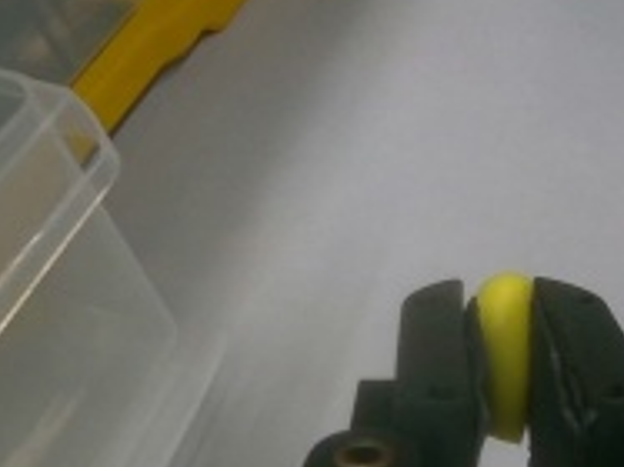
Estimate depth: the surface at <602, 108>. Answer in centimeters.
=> 24.6
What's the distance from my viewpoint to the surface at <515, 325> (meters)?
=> 0.088
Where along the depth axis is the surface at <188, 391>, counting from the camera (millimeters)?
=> 206
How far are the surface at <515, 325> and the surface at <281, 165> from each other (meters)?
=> 0.173
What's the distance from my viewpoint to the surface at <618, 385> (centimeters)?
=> 6.7
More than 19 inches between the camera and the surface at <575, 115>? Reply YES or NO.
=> NO
